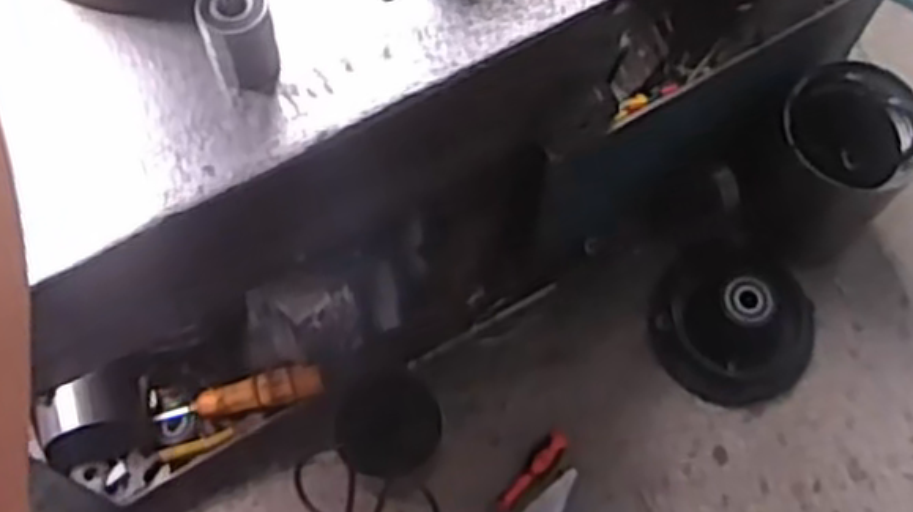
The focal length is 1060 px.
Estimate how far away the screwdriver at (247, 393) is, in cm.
88.4
